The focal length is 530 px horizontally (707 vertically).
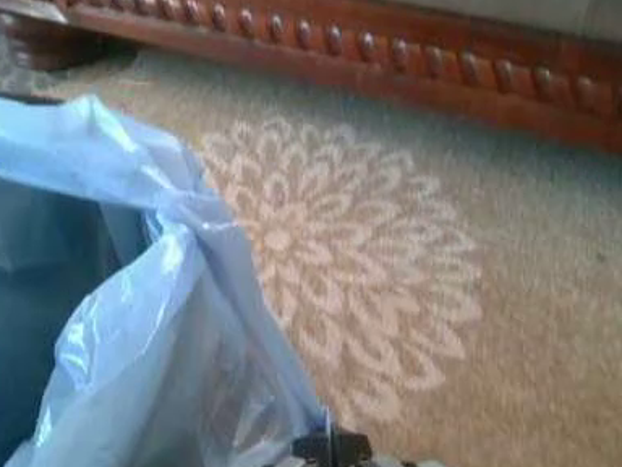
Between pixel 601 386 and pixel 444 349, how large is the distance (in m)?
0.138

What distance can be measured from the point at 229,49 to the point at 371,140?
214 mm

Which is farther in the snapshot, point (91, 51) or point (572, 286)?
point (91, 51)

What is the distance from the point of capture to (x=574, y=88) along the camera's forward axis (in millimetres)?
565

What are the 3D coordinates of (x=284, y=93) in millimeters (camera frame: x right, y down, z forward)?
(-42, -163, 833)

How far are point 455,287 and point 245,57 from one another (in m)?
0.354

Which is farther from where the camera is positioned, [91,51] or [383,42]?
[91,51]

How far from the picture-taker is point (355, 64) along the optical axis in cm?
64.4

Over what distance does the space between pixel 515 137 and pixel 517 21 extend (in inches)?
8.14

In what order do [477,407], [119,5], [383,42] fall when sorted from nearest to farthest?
[477,407]
[383,42]
[119,5]

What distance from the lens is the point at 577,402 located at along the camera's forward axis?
463 millimetres

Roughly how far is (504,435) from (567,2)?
0.333m

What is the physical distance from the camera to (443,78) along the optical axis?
61.0cm

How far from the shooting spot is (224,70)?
882 mm

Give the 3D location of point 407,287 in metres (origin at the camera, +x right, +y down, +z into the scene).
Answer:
(0.101, 0.043, 0.557)

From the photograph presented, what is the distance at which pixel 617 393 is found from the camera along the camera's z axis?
0.469 metres

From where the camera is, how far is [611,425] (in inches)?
17.58

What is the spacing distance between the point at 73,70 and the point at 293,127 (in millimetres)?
404

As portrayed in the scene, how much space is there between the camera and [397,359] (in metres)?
0.492

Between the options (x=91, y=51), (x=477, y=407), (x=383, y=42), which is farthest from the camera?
(x=91, y=51)

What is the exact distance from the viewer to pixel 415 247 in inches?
23.61

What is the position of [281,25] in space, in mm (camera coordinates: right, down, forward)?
(-37, -192, 662)
